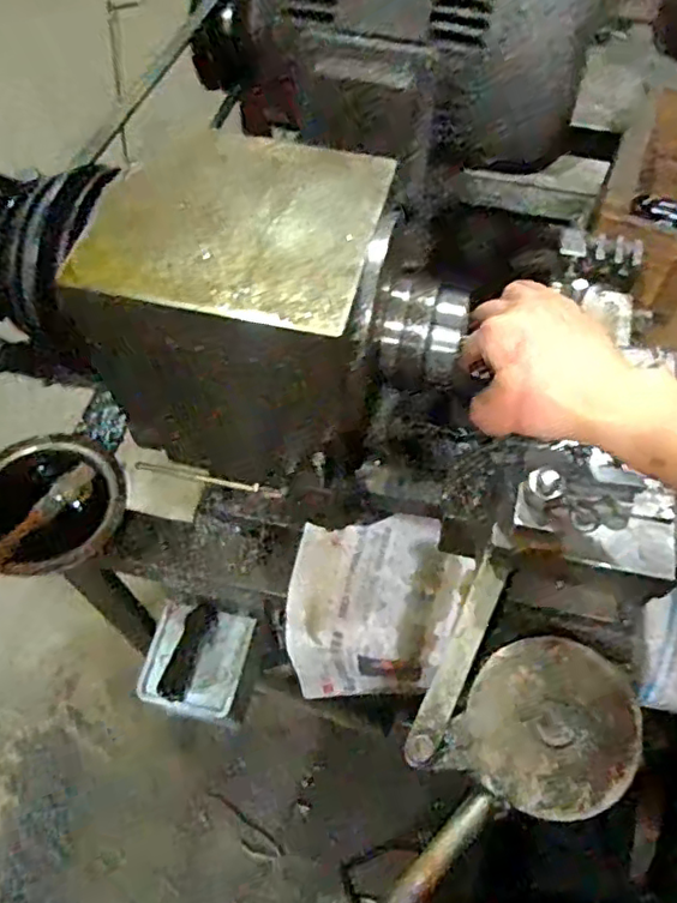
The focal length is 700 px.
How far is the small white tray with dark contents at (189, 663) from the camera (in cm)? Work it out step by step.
Edges: (211, 605), (179, 716)
Actual size ≈ 10.6 cm
Size in pixels = √((211 - 179)² + (716 - 605)²) = 116 px
Distance from the camera = focal length · actual size / size in pixels = 700 · 10.6 / 116 = 64.0 cm
